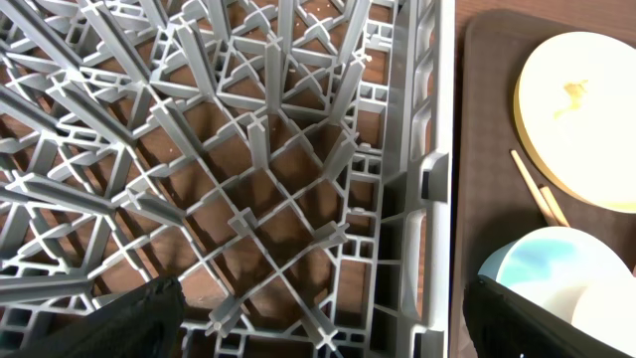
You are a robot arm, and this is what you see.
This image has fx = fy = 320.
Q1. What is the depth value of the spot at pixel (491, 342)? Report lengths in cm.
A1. 8.3 cm

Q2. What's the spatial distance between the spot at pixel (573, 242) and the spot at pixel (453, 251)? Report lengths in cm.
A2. 8.6 cm

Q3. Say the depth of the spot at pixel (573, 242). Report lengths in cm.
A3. 24.1 cm

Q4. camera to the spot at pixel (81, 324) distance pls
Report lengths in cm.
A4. 6.4 cm

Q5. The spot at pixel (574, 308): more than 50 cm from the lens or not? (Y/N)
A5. N

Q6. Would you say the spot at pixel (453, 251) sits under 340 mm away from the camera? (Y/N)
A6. Y

